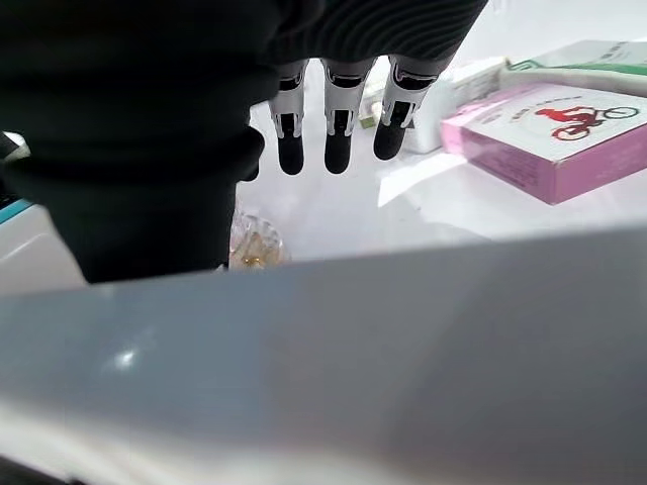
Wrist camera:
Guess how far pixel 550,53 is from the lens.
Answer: Roughly 32.6 cm from the viewpoint.
